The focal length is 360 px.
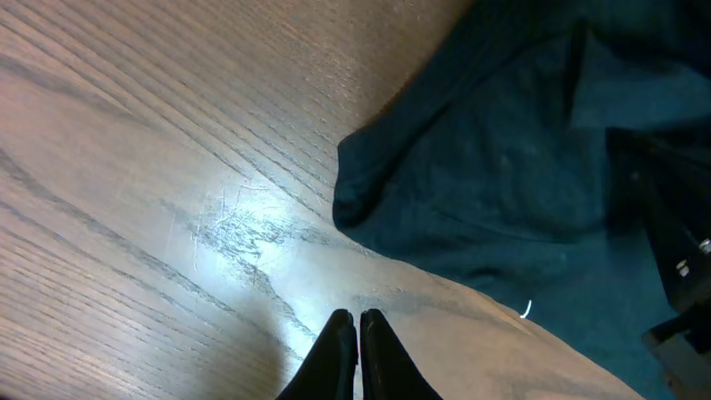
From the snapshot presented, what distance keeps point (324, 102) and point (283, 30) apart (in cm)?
4.1

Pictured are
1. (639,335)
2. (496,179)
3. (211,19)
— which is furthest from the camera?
(639,335)

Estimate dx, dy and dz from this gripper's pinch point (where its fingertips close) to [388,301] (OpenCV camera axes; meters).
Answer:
(0.019, 0.027, 0.123)

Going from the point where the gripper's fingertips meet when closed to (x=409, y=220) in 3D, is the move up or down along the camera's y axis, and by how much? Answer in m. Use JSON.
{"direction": "up", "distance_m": 0.022}

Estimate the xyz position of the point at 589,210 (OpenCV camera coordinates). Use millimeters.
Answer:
(134, 6, 208)

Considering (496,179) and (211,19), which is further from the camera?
(496,179)

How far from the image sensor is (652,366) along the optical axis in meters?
0.23

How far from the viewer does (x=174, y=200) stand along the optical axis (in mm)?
201

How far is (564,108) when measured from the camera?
194 mm

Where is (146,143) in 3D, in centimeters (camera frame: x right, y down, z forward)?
(-11.4, -3.1, 19.3)

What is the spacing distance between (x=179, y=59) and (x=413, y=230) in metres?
0.15

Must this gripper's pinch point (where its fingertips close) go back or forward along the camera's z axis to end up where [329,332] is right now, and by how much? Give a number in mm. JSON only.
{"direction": "back", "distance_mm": 17}

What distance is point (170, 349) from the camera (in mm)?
221

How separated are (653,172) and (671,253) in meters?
0.04

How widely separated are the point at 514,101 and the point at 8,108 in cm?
26.7

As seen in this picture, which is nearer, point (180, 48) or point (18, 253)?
point (180, 48)

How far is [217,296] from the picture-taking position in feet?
0.70

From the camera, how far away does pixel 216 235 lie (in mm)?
205

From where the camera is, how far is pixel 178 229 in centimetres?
20.4

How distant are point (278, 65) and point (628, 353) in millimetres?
279

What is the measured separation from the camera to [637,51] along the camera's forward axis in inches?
7.40

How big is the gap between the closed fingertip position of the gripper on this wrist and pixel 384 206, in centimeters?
11.3

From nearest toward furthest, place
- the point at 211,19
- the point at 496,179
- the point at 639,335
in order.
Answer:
the point at 211,19, the point at 496,179, the point at 639,335

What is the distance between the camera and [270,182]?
0.20 metres

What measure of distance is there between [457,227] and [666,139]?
4.94 inches

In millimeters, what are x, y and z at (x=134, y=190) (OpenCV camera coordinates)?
(-124, -6, 198)

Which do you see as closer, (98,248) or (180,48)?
(180,48)
